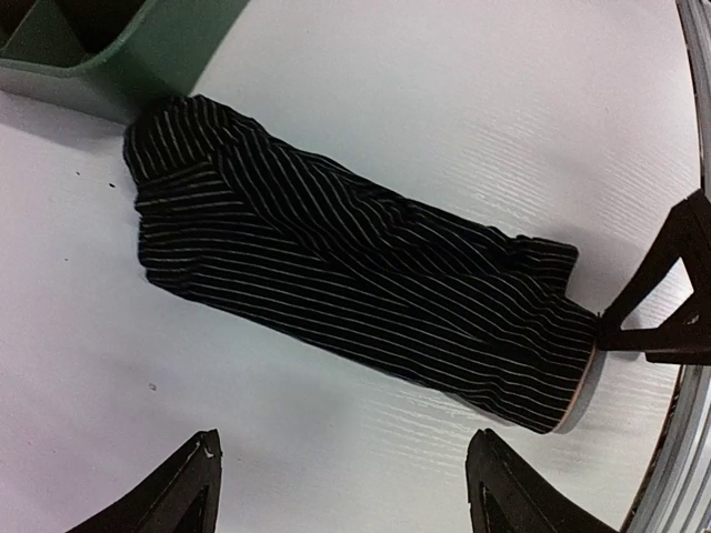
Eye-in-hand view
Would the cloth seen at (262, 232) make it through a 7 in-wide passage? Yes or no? Yes
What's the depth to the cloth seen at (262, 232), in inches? 7.2
